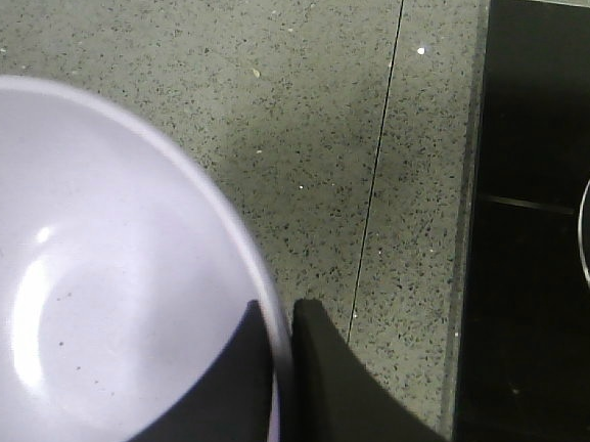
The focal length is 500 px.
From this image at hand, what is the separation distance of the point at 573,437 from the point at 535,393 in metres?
0.026

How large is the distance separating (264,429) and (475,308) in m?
0.240

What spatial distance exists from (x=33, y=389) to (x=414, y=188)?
9.25 inches

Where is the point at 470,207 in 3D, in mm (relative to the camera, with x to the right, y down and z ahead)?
(107, -8, 310)

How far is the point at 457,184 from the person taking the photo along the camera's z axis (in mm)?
316

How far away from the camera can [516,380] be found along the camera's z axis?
27.2cm

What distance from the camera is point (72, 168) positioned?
0.461 ft

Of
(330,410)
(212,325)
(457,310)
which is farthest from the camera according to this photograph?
(457,310)

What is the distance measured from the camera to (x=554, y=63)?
0.340 meters

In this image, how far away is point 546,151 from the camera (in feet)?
1.042

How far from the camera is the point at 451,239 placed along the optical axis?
30.4cm

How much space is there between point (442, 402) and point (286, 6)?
0.935 ft

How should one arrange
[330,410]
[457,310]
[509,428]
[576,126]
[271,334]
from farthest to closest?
1. [576,126]
2. [457,310]
3. [509,428]
4. [271,334]
5. [330,410]

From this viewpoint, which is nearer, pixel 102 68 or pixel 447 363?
pixel 447 363

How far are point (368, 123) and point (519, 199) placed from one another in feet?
0.341

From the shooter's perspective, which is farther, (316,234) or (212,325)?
(316,234)

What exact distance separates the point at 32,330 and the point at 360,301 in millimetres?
181

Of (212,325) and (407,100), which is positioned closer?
(212,325)

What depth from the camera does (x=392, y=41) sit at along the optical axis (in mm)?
355

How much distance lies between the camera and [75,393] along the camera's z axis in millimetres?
154

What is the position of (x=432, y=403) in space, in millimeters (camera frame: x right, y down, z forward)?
(73, 97, 273)

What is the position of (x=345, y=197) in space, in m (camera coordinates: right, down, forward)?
(0.031, -0.014, 0.315)

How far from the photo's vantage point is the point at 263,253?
0.313 metres
